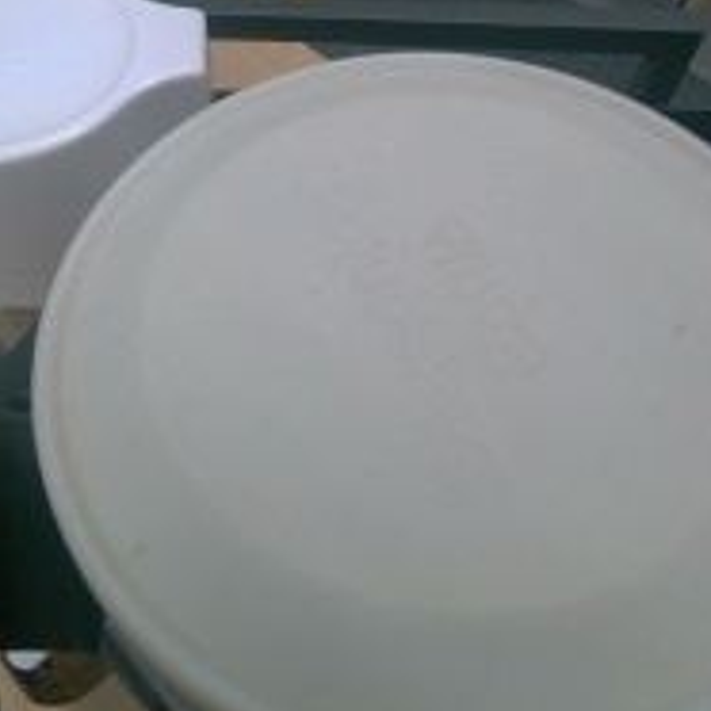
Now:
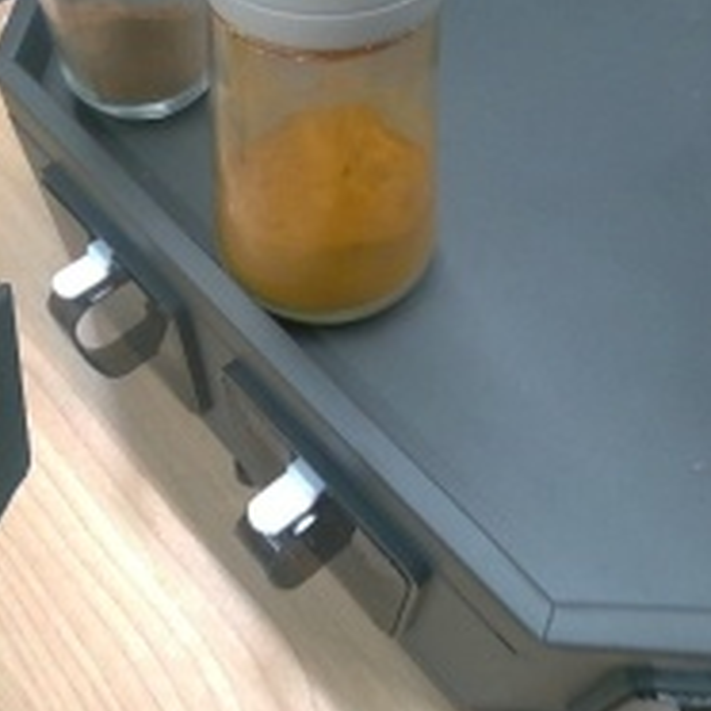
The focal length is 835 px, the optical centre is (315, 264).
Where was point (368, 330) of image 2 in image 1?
out of view
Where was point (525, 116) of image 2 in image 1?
hidden
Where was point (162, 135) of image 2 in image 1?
hidden
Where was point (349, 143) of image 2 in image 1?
hidden
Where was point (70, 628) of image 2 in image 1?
out of view
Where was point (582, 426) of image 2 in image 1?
out of view
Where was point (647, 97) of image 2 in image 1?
hidden
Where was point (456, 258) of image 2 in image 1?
hidden
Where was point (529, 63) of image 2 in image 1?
hidden
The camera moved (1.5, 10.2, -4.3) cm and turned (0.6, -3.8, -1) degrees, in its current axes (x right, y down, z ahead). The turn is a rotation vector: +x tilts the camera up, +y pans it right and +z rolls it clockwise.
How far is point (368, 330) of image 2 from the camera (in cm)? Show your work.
Same point in image 1: out of view, so can't triangulate
Depth by eye ≈ 24.0 cm
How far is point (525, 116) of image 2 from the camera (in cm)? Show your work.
Same point in image 1: hidden, so can't triangulate
Depth by eye ≈ 28.9 cm
